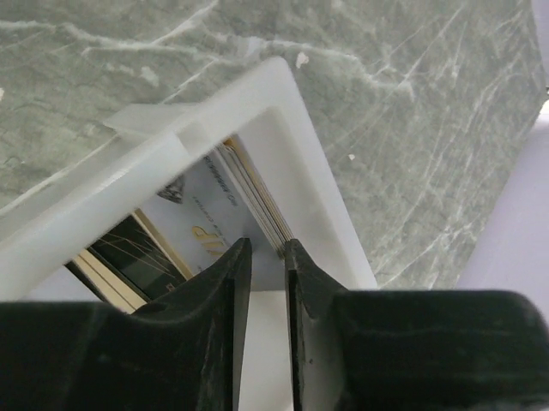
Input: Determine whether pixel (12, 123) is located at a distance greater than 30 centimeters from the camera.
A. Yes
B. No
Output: B.
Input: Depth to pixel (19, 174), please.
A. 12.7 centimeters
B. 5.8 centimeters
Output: A.
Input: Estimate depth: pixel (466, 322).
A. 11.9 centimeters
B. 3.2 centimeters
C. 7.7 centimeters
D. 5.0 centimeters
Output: B.
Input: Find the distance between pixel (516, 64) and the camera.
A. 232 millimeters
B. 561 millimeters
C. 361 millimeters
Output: C.
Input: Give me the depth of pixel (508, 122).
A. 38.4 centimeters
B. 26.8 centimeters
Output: A.
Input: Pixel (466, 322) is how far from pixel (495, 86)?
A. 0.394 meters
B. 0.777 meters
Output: A.
